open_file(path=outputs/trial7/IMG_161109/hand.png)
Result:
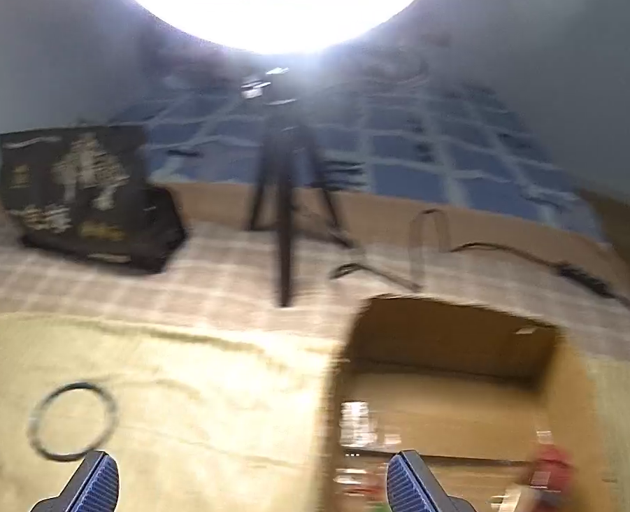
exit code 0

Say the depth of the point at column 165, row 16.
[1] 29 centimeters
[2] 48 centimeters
1
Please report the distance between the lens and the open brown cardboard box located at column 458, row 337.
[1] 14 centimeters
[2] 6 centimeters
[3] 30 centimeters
3
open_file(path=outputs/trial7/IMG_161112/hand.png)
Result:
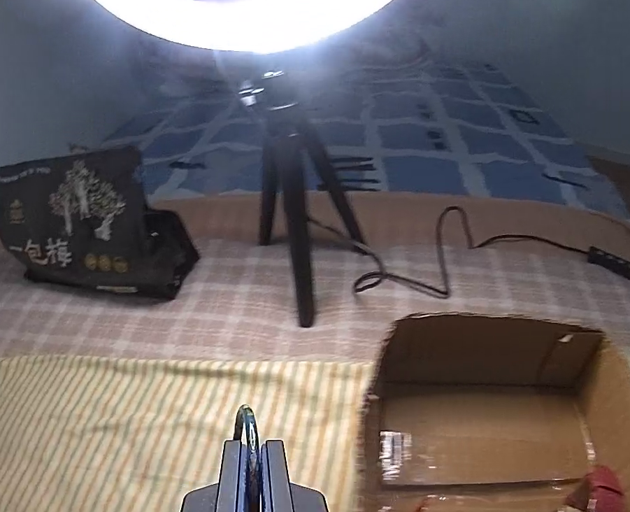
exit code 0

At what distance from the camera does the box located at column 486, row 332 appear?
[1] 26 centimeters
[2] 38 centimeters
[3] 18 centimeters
1
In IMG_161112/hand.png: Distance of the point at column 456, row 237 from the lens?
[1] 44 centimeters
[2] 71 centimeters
1
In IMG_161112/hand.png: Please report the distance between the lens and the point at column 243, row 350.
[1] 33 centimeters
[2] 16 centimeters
1
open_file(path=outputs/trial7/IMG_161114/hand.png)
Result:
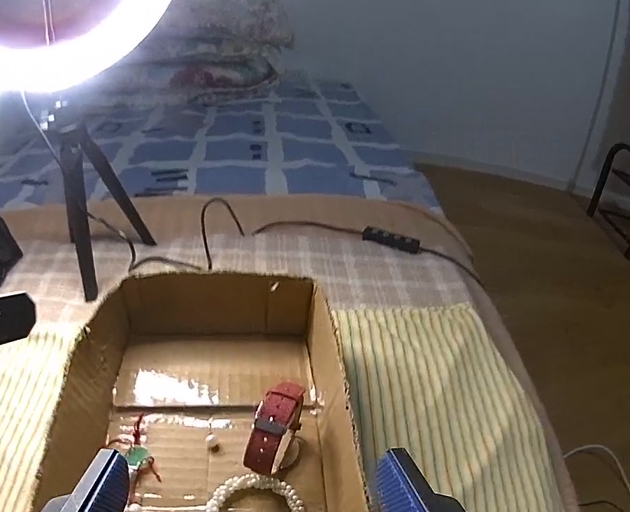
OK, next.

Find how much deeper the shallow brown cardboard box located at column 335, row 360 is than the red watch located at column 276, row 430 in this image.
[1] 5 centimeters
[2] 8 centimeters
1
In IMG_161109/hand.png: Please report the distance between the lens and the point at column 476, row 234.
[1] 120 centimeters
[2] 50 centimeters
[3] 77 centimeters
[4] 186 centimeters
2
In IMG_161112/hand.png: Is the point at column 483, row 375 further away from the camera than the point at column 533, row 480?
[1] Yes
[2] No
1
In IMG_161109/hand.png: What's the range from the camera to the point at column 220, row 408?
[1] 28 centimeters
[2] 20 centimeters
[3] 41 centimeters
1
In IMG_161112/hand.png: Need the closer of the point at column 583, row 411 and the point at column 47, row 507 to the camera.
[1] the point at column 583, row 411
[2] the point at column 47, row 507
2
